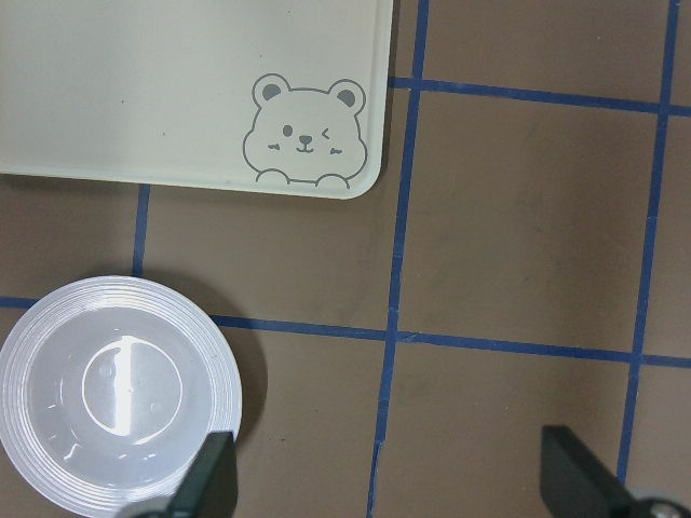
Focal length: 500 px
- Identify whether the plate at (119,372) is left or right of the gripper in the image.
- left
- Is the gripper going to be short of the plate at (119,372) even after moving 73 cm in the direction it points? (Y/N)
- N
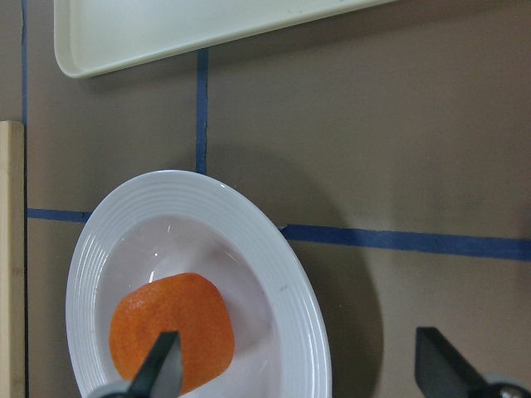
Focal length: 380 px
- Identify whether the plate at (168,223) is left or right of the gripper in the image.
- left
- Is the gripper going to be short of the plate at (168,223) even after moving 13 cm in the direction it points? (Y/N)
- N
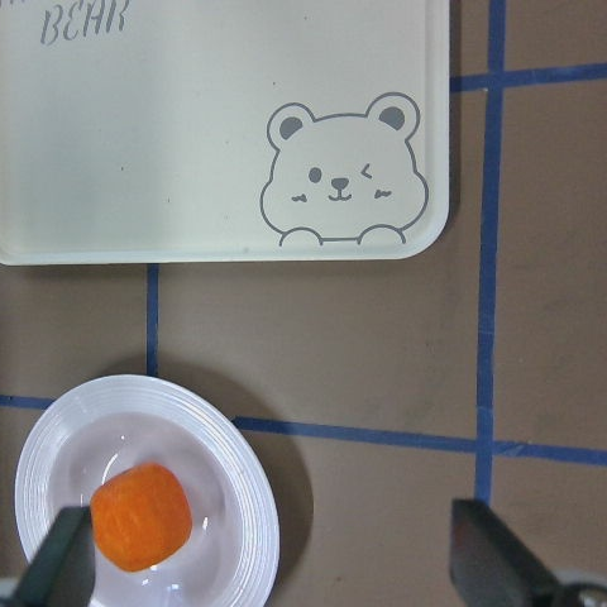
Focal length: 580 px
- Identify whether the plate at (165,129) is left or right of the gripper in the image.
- left
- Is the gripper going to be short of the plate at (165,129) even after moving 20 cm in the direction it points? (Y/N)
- Y
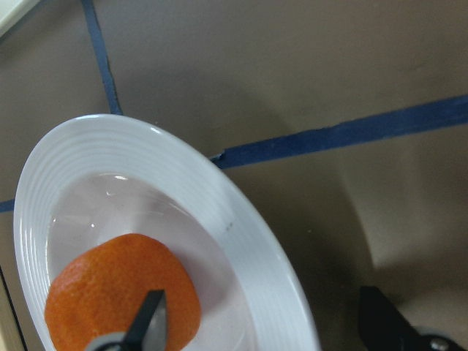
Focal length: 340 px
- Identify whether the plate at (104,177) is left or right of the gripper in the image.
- left
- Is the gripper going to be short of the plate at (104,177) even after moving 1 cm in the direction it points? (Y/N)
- Y
